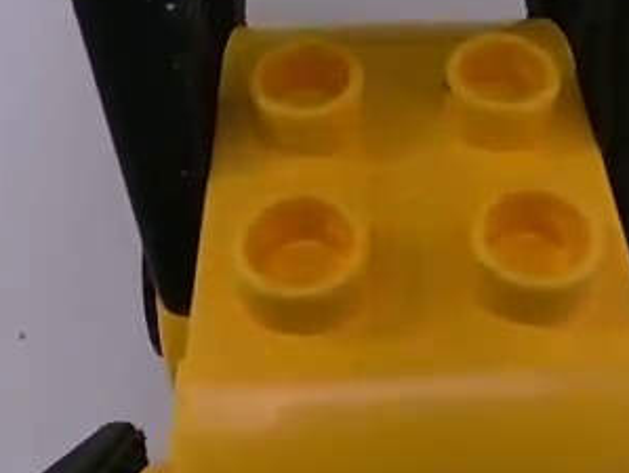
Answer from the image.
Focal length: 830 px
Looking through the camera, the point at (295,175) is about 0.068 m away.
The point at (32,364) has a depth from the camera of 0.123 m.
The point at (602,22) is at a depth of 0.063 m.
